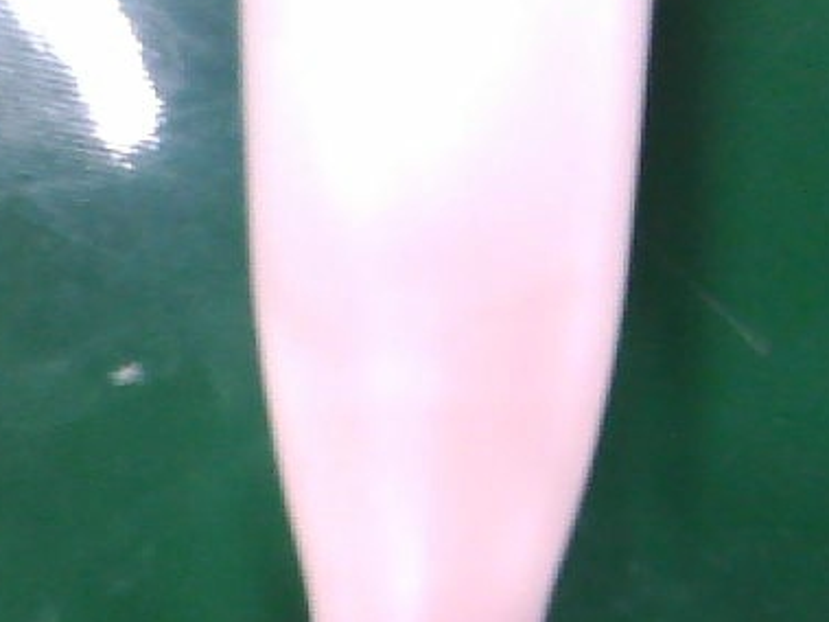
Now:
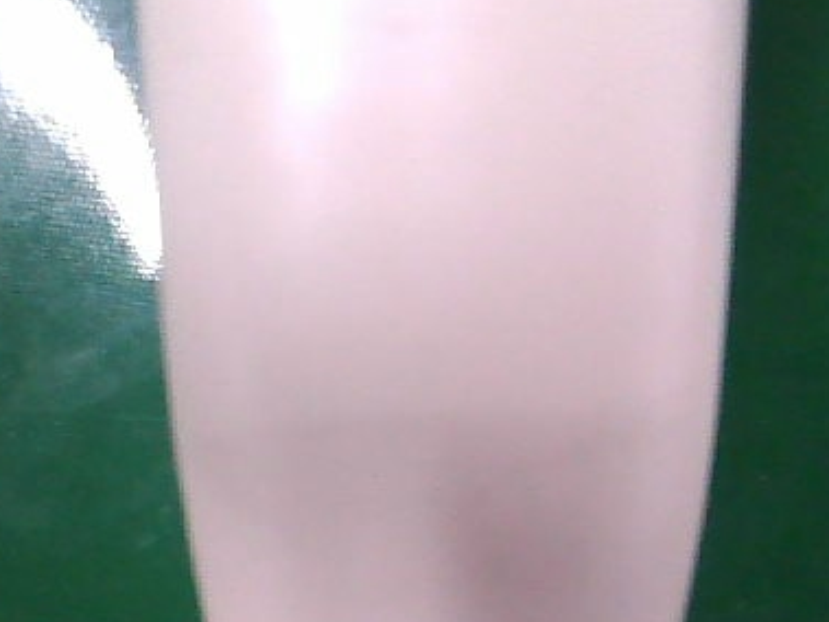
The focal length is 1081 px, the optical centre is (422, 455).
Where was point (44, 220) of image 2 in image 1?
[18, 201]
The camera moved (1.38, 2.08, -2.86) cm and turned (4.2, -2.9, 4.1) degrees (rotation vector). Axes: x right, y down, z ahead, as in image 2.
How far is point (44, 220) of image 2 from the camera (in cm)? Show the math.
Match in image 1: (18, 201)
Lens distortion: small
Without the rotation = (18, 201) rotated by (-4.2, 2.9, -4.1) degrees = (70, 314)
Parallax in y = 314 - 220 = 94 px
Pixels from centre = 314 - 455 = -141 px
Depth = (focal length * move down - pixels from centre * move ahead) / parallax = (1081 * 2.08 - (-141) * (-2.86)) / 94 = (2248.48 - 403.26) / 94 = 1845.22 / 94 = 19.6 cm
